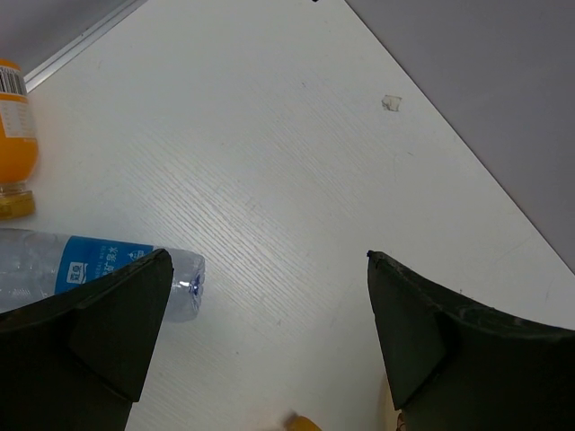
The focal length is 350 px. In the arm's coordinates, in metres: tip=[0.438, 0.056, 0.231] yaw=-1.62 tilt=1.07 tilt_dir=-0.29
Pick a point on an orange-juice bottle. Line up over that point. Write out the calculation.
Orange-juice bottle: pixel (19, 145)
Going straight down, the gripper lands at: (198, 263)
Gap right in the picture ~ -0.136 m
Gap up in the picture ~ 0.085 m
Picture right, in the arm's axes = (cos(yaw), sin(yaw)) = (cos(-1.62), sin(-1.62)) = (-0.049, -0.999)
Picture up, in the arm's axes = (-sin(yaw), cos(yaw)) = (0.999, -0.049)
Move = gap right * picture right + gap up * picture up = -0.136 * (-0.049, -0.999) + 0.085 * (0.999, -0.049) = (0.092, 0.132) m
Target = tip + move = (0.438, 0.056) + (0.092, 0.132) = (0.530, 0.188) m
Length of the move = sqrt(0.092**2 + 0.132**2) = 0.161 m
Already lined up (within 0.02 m)? 0.161 >= 0.02, so no
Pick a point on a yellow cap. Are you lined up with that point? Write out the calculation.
Yellow cap: pixel (16, 206)
Going straight down, the gripper lands at: (198, 263)
Gap right in the picture ~ -0.139 m
Gap up in the picture ~ 0.043 m
Picture right, in the arm's axes = (cos(yaw), sin(yaw)) = (cos(-1.62), sin(-1.62)) = (-0.049, -0.999)
Picture up, in the arm's axes = (-sin(yaw), cos(yaw)) = (0.999, -0.049)
Move = gap right * picture right + gap up * picture up = -0.139 * (-0.049, -0.999) + 0.043 * (0.999, -0.049) = (0.050, 0.137) m
Target = tip + move = (0.438, 0.056) + (0.050, 0.137) = (0.488, 0.193) m
Length of the move = sqrt(0.050**2 + 0.137**2) = 0.146 m
Lined up (within 0.02 m)? 0.146 >= 0.02, so no
